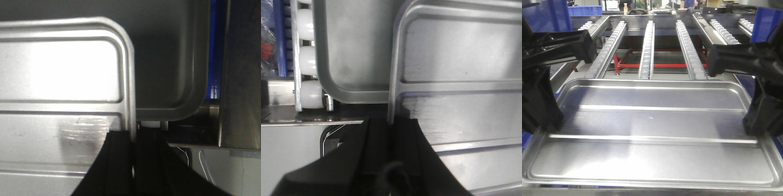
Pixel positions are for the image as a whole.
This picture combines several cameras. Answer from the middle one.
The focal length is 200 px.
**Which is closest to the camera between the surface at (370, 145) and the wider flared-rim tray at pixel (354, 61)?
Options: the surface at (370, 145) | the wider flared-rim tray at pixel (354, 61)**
the surface at (370, 145)

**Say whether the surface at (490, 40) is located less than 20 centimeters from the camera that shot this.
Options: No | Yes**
Yes

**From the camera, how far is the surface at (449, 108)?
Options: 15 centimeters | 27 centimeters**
15 centimeters

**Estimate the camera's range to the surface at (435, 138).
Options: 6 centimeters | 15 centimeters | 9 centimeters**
15 centimeters

